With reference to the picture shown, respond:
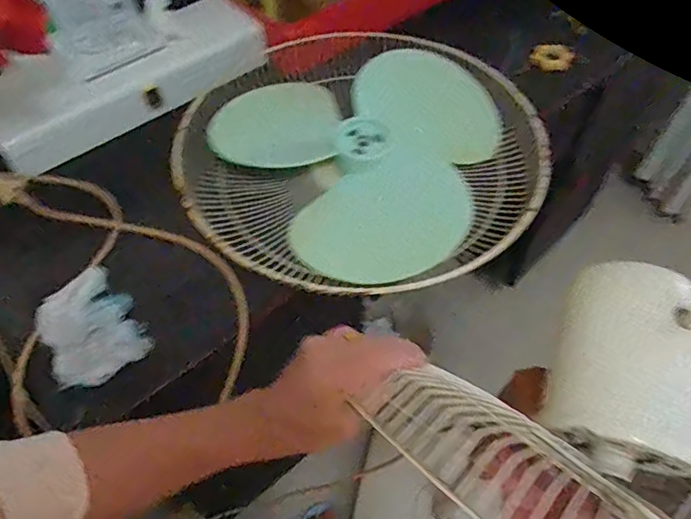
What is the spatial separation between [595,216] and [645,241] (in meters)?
0.172

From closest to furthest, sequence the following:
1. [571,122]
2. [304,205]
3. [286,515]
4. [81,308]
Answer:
[81,308]
[304,205]
[571,122]
[286,515]

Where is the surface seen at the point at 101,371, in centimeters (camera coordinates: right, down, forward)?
(-24.4, 11.2, 52.3)

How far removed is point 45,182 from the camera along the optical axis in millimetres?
661

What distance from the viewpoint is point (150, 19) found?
77.5 cm

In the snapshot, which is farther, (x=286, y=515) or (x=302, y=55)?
(x=286, y=515)

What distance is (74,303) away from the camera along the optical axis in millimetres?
511

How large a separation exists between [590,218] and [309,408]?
65.03 inches

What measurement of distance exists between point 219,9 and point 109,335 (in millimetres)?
543

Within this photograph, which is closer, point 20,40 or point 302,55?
point 20,40

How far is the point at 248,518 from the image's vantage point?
43.17 inches

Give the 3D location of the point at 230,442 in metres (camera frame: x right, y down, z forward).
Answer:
(-0.077, 0.122, 0.351)

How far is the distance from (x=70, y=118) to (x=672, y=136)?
1568mm

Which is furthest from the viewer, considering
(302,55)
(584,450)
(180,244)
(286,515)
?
(286,515)

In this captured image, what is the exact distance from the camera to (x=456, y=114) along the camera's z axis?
0.679 m

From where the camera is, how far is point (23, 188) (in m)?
0.647

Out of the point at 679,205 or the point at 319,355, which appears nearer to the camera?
the point at 319,355

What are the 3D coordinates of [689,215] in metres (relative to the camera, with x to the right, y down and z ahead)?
(1.037, -0.134, 1.580)

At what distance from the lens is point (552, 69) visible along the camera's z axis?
828mm

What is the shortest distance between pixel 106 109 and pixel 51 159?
0.098 m

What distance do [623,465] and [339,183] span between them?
413mm

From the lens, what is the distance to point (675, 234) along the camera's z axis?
5.506 ft

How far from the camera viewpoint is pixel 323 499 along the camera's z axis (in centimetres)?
112.7
